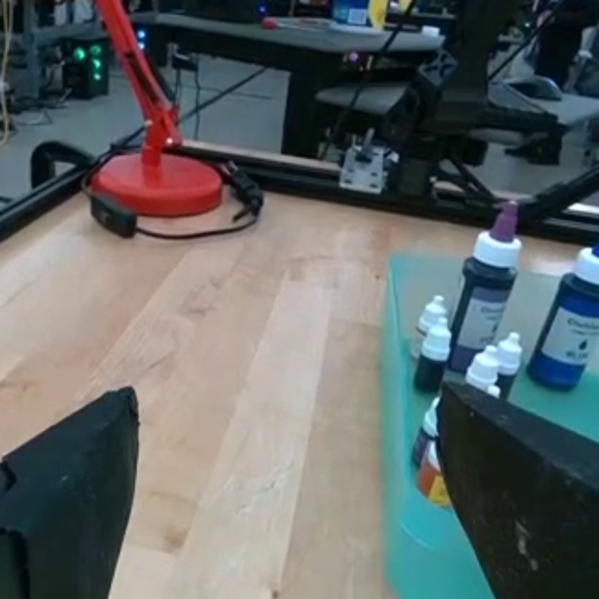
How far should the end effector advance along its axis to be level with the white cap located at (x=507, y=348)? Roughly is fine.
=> roughly 9 inches
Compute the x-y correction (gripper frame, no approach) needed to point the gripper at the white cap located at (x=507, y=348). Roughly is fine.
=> 6 inches to the right, then 4 inches down
